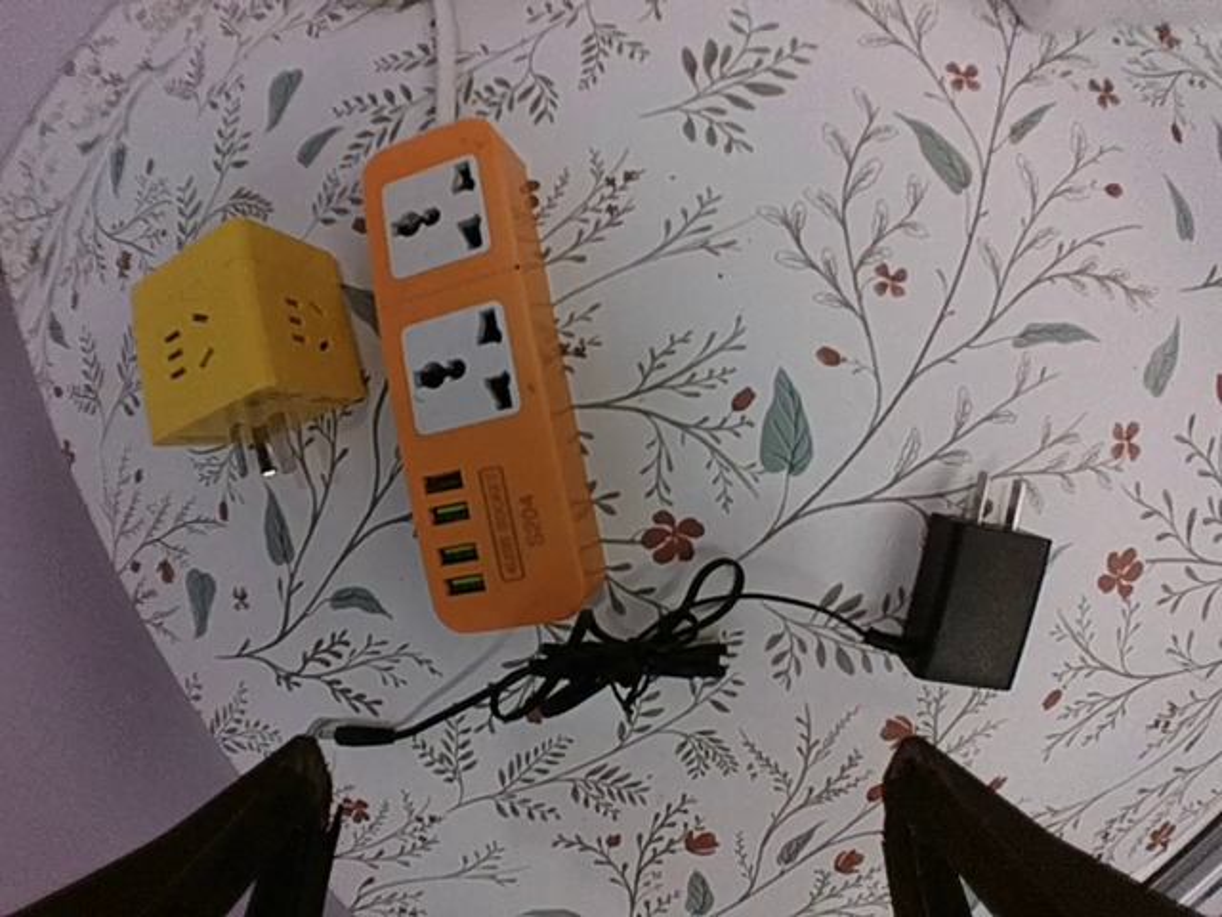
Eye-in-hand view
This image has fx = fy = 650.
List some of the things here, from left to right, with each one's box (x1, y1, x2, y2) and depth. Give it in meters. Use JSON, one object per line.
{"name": "yellow cube plug adapter", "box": [134, 220, 365, 474], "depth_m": 0.171}
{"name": "orange power strip", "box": [365, 120, 605, 632], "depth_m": 0.186}
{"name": "black power adapter", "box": [903, 474, 1050, 690], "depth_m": 0.166}

